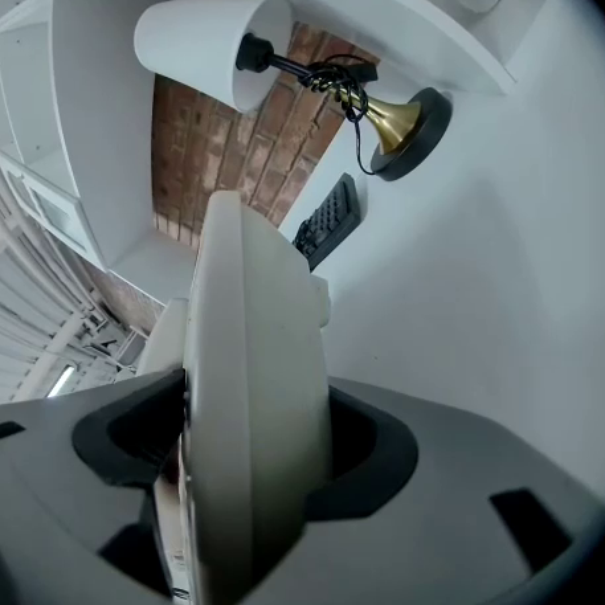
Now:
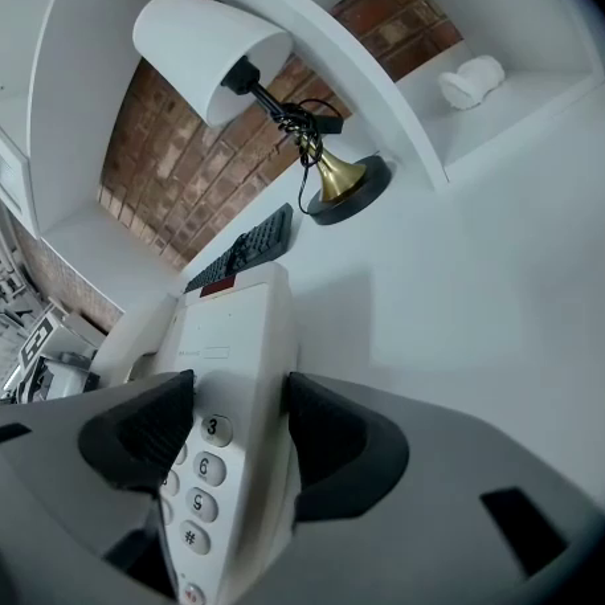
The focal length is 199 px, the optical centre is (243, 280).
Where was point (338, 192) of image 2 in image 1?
[399, 138]
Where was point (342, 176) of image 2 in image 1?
[397, 120]
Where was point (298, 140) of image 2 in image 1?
[337, 96]
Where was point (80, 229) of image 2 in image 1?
[145, 256]
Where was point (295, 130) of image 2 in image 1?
[330, 85]
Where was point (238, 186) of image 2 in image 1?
[287, 174]
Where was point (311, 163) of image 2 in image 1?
[359, 115]
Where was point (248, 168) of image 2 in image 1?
[292, 153]
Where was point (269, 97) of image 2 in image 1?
[291, 63]
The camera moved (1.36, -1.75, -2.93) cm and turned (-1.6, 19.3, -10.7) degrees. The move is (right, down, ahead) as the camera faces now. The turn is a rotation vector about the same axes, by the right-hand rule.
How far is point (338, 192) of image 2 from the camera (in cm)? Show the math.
Match in image 1: (399, 138)
Lens distortion: too large to triangulate
Depth by eye ≈ 24.0 cm
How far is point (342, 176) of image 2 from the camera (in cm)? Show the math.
Match in image 1: (397, 120)
Lens distortion: too large to triangulate
Depth by eye ≈ 23.4 cm
